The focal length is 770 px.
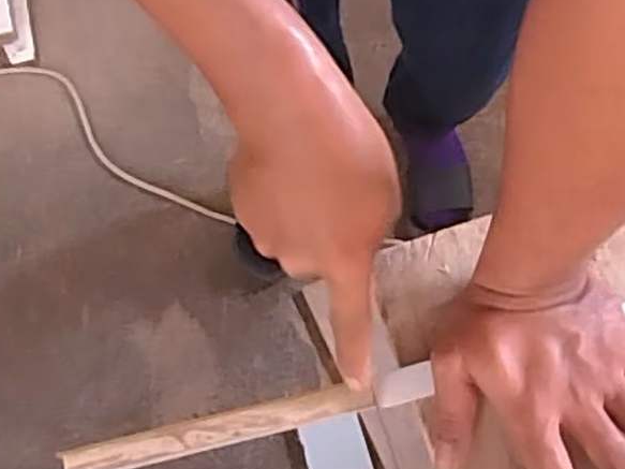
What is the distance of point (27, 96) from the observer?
4.472 ft

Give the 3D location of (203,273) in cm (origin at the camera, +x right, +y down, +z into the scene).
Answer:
(-17.9, 6.4, 124.9)

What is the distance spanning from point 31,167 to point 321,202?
41.40 inches

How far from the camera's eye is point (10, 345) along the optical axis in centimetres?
121.7

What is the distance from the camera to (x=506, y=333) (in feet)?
1.401

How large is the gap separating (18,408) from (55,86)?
56.4 centimetres

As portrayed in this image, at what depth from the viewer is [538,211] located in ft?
1.172

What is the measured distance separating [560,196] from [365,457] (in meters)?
0.854

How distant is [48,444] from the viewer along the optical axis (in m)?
1.150

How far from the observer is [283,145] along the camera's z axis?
0.390 metres

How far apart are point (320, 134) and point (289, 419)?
0.569 feet

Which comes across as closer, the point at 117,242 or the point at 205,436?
the point at 205,436

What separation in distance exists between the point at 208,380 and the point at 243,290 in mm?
155

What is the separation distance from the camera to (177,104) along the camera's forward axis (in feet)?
4.583

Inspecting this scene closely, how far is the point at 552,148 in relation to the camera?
32.1 centimetres

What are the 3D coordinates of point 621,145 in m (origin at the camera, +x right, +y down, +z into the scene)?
(0.115, -0.032, 0.294)

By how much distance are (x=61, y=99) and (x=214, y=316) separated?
483 mm

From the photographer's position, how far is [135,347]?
1.204 m

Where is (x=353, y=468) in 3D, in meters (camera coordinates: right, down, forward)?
(0.060, 0.346, 1.115)
